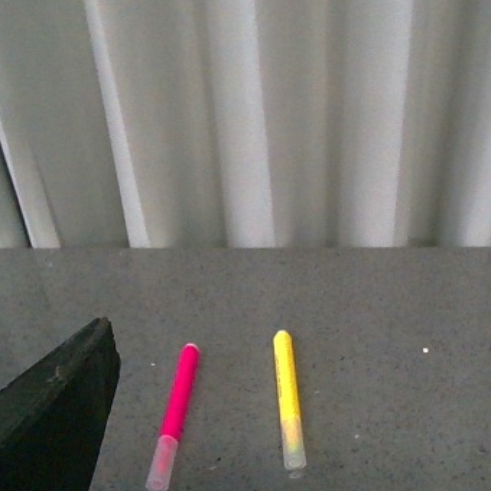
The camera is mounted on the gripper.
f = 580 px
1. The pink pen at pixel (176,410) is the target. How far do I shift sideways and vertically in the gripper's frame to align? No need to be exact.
left by 0.10 metres / down by 0.29 metres
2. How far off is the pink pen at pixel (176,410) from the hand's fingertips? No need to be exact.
0.38 metres
